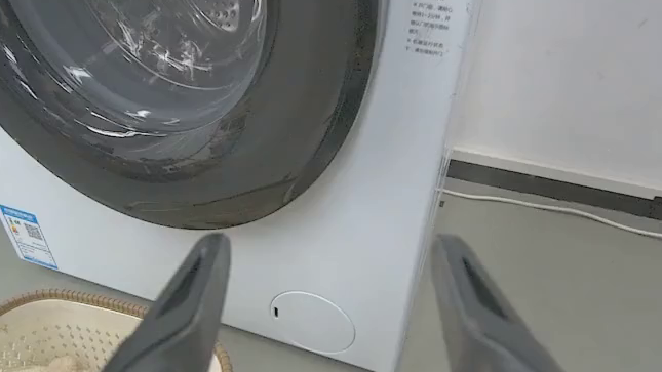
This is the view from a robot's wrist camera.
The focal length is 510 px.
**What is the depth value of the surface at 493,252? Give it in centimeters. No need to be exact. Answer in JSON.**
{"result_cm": 88}

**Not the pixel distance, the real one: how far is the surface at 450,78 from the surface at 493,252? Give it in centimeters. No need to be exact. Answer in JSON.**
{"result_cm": 56}

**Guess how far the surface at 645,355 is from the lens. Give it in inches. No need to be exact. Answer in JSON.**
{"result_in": 28}

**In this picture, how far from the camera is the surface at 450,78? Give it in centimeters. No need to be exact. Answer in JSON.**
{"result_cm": 40}

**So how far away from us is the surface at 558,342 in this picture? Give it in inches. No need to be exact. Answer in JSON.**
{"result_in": 28}

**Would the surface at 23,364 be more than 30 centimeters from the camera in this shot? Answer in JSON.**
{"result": true}

